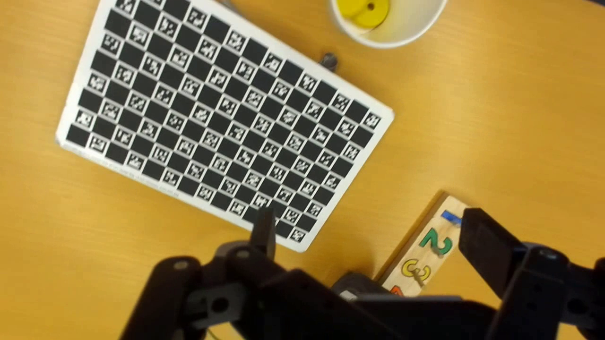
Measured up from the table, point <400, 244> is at 0.00 m.
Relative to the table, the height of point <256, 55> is 0.02 m.
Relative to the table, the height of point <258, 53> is 0.02 m.
